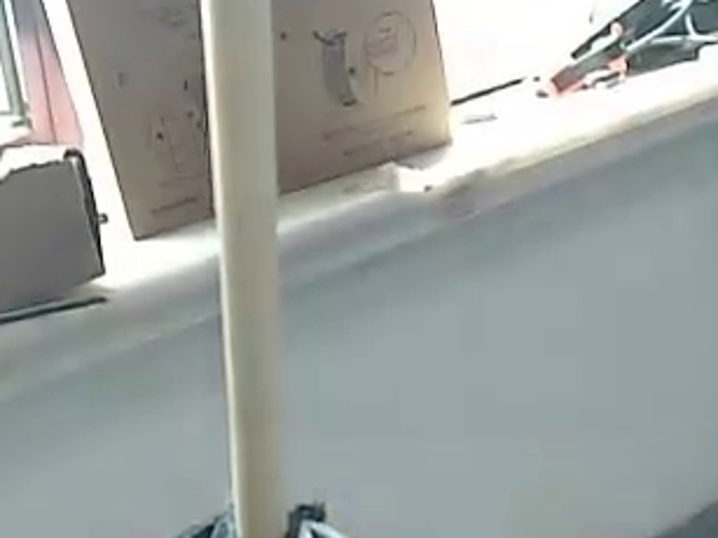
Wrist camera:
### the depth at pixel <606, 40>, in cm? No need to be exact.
65 centimetres

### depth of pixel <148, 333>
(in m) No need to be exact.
0.43 metres

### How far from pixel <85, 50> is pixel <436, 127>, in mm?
182 millimetres

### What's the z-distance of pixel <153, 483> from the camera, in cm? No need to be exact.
47 centimetres

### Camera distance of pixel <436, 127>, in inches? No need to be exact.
22 inches

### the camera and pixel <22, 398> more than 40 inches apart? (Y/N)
N

